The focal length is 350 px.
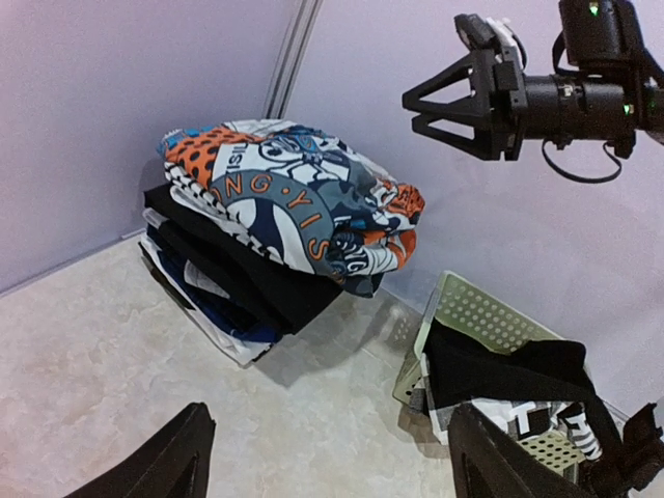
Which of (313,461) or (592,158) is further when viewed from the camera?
(592,158)

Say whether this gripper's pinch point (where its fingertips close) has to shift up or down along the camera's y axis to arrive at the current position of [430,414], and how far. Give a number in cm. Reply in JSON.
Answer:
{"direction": "down", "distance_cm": 11.6}

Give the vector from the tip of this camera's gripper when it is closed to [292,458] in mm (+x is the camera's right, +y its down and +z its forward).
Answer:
(-36, 152, 202)

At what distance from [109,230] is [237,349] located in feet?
0.869

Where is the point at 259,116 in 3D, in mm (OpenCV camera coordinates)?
(-126, -230, 605)

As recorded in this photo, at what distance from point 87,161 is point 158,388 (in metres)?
0.276

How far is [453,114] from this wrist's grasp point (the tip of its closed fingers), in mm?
238

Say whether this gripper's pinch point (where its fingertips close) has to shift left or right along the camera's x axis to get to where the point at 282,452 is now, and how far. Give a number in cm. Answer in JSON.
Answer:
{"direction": "left", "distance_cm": 4.5}

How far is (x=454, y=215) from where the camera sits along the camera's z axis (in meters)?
0.535

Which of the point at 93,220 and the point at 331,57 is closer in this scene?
the point at 93,220

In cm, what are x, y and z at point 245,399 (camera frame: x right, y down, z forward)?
(-8.6, 16.0, 33.1)

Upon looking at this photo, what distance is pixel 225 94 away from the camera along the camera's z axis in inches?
19.80

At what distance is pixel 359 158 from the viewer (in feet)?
1.402

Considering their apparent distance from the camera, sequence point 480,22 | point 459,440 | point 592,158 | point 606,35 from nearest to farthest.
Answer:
point 459,440, point 606,35, point 480,22, point 592,158

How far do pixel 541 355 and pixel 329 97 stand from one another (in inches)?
21.56

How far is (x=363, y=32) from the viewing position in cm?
50.3

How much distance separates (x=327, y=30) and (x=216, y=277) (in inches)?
18.18

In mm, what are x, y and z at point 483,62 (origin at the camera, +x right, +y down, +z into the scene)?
(119, -140, 231)

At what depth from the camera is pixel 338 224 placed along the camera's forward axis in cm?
27.2

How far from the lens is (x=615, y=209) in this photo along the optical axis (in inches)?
15.55

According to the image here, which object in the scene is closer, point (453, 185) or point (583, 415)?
point (583, 415)

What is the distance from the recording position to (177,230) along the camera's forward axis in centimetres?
33.3

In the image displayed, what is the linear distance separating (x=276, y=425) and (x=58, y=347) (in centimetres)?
24.5

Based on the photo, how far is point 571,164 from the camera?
411 mm

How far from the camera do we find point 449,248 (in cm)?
55.7

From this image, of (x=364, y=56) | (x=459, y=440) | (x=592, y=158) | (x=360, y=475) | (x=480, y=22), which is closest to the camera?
(x=459, y=440)

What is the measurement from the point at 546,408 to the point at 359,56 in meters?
0.555
